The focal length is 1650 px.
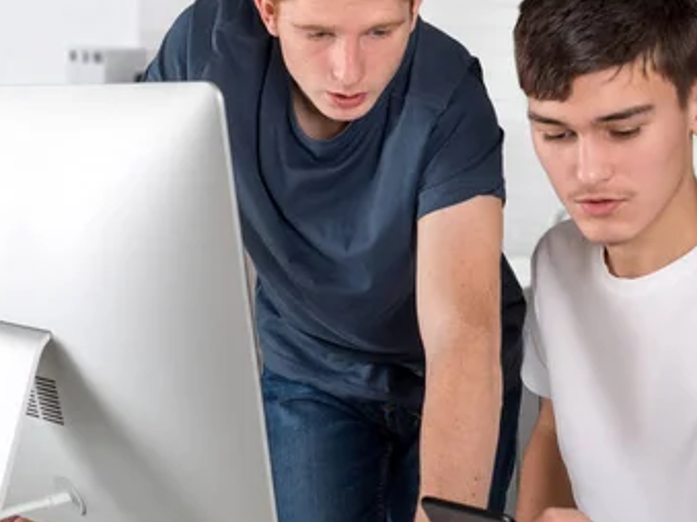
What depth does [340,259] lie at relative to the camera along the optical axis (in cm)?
165

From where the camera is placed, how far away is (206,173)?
1.02m

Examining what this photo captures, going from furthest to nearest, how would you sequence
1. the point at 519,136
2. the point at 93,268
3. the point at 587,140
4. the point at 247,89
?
the point at 519,136 → the point at 247,89 → the point at 587,140 → the point at 93,268

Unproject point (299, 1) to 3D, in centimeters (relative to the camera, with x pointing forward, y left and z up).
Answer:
(139, 4, 22)

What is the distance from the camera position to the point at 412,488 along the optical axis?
1.82 m

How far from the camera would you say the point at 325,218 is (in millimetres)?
1633

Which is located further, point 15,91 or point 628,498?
point 628,498

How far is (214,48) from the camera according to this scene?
163 cm

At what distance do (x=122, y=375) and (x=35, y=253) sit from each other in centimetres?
11

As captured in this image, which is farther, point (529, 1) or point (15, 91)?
point (529, 1)

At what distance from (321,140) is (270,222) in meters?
0.11

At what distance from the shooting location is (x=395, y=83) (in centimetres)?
156

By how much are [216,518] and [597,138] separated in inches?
17.7

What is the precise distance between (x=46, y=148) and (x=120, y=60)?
392 centimetres

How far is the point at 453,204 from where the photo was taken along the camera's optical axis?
1.50 metres

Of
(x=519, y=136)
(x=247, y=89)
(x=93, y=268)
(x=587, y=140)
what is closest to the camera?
(x=93, y=268)

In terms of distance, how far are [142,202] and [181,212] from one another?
4cm

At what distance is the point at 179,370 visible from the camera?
107 centimetres

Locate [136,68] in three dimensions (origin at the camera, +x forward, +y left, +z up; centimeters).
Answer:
(498, 64, 58)

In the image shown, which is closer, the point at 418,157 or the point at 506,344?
the point at 418,157

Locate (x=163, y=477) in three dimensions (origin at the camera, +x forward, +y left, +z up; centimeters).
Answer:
(112, 12, -15)

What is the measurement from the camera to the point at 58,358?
1150 mm

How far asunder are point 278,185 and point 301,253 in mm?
86
